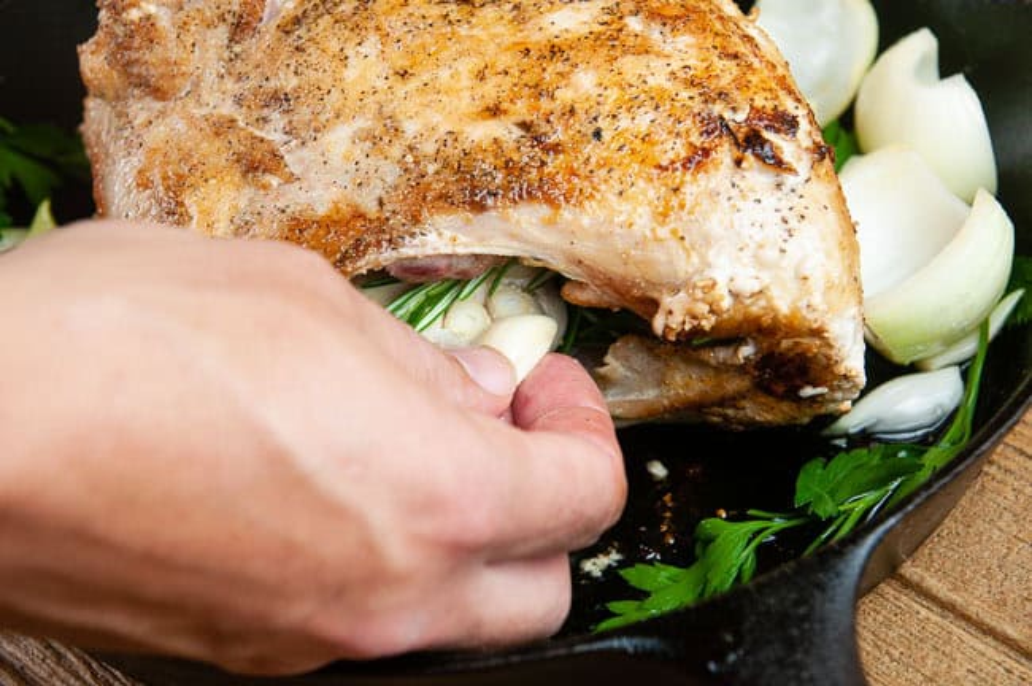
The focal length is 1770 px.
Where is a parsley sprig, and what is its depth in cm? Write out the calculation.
Pixel: (815, 505)
Edge pixels: (596, 629), (974, 413)
Apparent span = √((974 − 596)² + (629 − 413)²) = 435 px
Actual span ≈ 11.4 cm
Depth = focal length × actual span ÷ apparent span = 1770 × 11.4 ÷ 435 = 46.4 cm
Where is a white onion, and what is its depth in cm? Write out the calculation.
Pixel: (945, 289)
Edge pixels: (883, 353), (1010, 221)
Apparent span = √((1010 − 883)² + (353 − 221)²) = 183 px
Actual span ≈ 5.1 cm
Depth = focal length × actual span ÷ apparent span = 1770 × 5.1 ÷ 183 = 49.3 cm
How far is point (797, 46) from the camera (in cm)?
56.2
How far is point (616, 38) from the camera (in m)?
0.449
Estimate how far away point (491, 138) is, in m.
0.445
